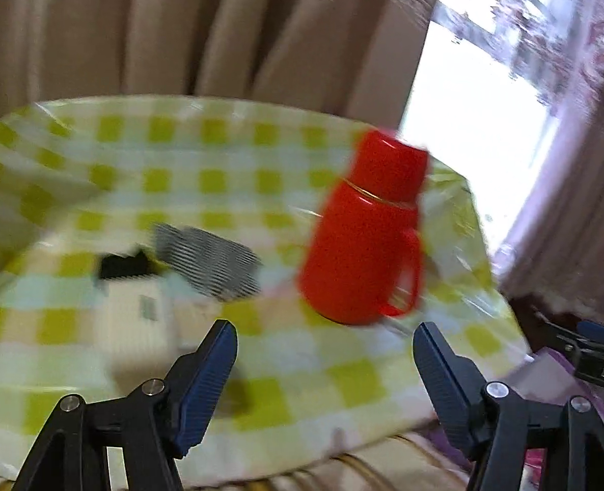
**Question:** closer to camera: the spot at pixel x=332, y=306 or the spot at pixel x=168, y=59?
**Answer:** the spot at pixel x=332, y=306

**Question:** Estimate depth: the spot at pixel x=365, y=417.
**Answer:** 0.279 metres

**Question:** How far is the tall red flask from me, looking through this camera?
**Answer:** 0.322 metres

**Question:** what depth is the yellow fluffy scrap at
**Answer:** This photo doesn't show any yellow fluffy scrap.

